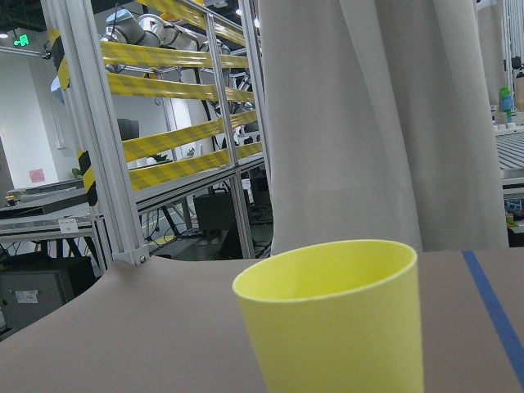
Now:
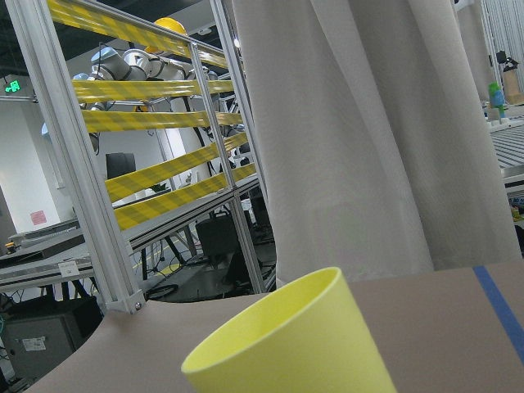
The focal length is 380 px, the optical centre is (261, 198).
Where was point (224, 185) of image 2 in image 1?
[227, 161]
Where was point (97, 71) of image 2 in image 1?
[111, 33]
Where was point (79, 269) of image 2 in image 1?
[79, 227]
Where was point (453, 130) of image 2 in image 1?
[459, 128]
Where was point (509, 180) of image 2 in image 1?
[507, 182]
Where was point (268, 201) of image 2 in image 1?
[271, 179]
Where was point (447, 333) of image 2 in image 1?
[432, 305]
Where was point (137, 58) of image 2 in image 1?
[152, 24]
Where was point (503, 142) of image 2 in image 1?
[507, 146]
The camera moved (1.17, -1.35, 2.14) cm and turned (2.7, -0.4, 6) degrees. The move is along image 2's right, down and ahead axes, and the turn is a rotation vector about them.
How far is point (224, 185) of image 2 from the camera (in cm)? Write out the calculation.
Match in image 1: (227, 161)
Lens distortion: small
Corrected for the turn = (227, 161) rotated by (-2.7, 0.4, -6) degrees = (227, 183)
Disparity in x = 227 − 224 = 3 px, too small to triangulate
Estimated depth ≈ 231.6 cm
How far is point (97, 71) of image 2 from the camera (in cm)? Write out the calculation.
Match in image 1: (111, 33)
Lens distortion: small
Corrected for the turn = (111, 33) rotated by (-2.7, 0.4, -6) degrees = (102, 70)
Disparity in x = 102 − 97 = 5 px, too small to triangulate
Estimated depth ≈ 168.7 cm
